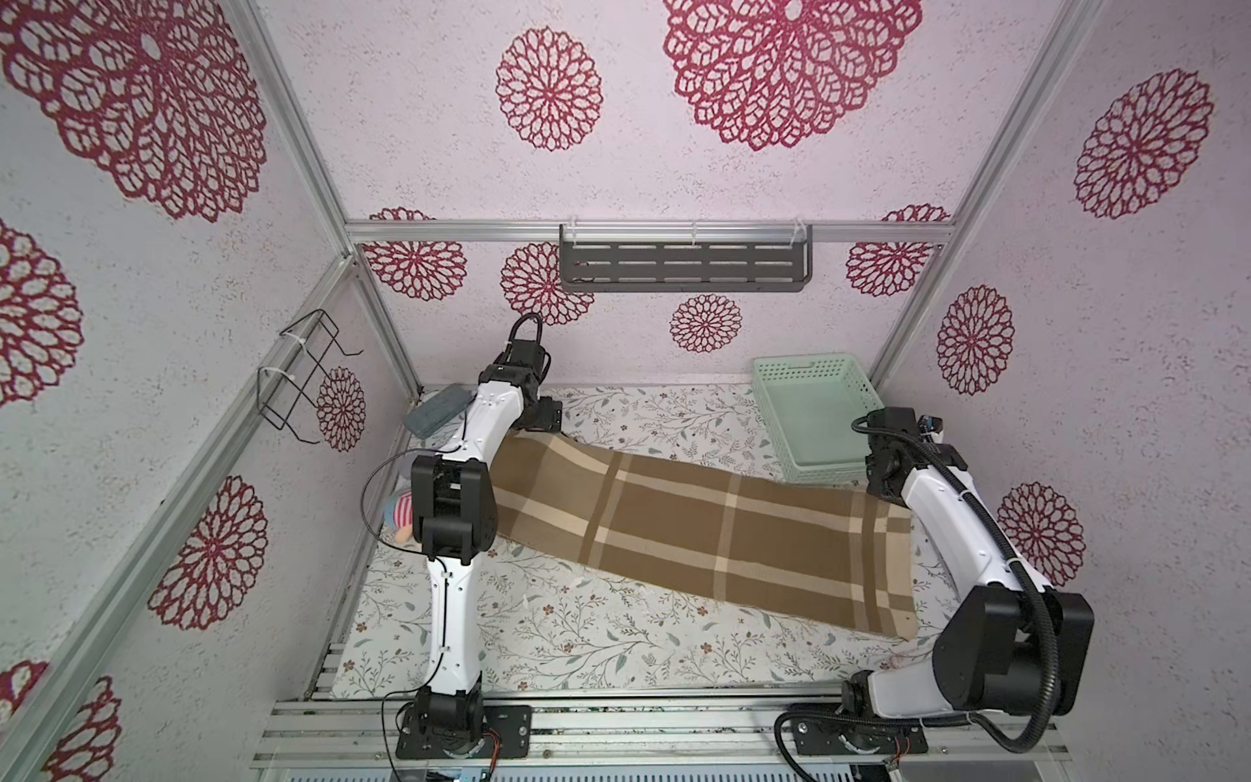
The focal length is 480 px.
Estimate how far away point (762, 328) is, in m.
1.162
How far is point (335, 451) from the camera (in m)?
0.953
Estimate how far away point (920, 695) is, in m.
0.557
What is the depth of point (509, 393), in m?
0.726
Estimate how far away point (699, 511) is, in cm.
100.7
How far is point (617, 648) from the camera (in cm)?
84.4
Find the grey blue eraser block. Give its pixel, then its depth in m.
(432, 414), 1.147 m
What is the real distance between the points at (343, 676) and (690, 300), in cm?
98.5
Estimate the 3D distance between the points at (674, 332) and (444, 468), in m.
0.712
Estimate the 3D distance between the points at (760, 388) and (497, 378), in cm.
64.2
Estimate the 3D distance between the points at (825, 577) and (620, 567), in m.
0.388
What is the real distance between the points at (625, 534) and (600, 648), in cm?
21.9
